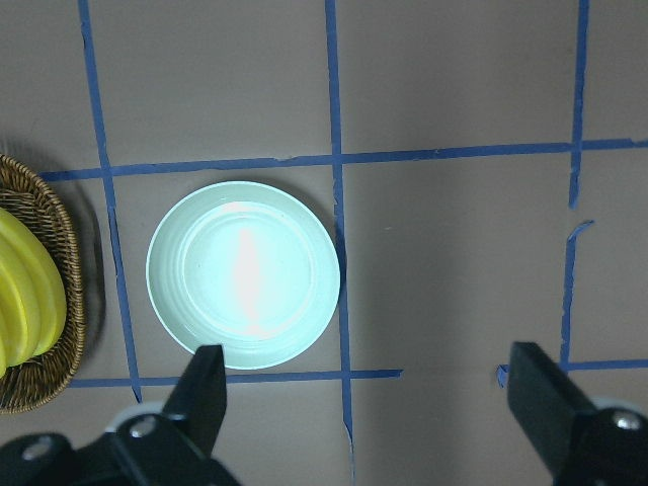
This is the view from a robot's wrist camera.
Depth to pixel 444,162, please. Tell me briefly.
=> It's about 18.8 in away.
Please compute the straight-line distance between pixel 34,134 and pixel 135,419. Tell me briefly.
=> It comes to 19.2 in.
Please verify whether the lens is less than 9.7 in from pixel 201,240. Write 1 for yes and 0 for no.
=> 0
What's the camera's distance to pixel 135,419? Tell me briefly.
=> Around 3.9 in.
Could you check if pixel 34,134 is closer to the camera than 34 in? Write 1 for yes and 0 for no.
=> 1
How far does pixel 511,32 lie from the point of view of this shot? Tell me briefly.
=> Pixel 511,32 sits about 17.8 in away.
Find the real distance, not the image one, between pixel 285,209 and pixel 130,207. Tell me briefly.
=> That's roughly 6.5 in.
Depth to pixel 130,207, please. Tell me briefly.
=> 19.5 in from the camera.
